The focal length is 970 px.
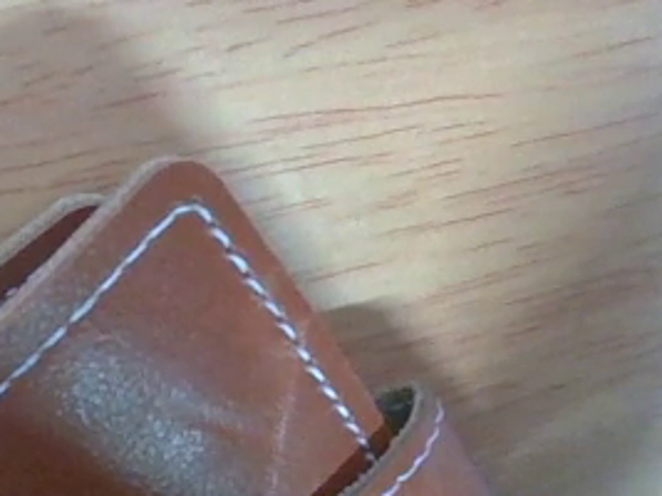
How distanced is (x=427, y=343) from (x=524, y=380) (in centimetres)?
1.7

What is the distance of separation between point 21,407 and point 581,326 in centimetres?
7.6

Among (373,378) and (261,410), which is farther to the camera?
(373,378)

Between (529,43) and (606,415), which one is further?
(606,415)

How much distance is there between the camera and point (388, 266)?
107 millimetres

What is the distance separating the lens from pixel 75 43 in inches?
3.28

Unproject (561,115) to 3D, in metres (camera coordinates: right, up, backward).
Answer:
(0.025, 0.014, -0.110)

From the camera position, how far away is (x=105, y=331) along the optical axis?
75 mm

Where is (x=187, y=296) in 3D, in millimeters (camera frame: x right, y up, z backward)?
(-12, -4, -78)

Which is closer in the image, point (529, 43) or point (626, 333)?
point (529, 43)

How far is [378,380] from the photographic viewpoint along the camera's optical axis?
112mm

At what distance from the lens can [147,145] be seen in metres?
0.089

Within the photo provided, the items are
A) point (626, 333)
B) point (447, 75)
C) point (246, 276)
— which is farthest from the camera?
point (626, 333)

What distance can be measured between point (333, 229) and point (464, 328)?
0.077 feet

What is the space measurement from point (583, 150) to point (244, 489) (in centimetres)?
5.6

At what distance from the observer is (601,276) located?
12.2cm

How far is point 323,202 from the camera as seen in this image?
100 mm

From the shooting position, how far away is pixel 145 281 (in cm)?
7.5

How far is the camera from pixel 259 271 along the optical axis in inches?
3.21

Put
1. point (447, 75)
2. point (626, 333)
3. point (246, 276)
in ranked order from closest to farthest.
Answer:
point (246, 276), point (447, 75), point (626, 333)

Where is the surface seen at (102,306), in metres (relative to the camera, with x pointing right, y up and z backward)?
(-0.018, -0.005, -0.074)

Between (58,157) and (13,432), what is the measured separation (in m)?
0.026
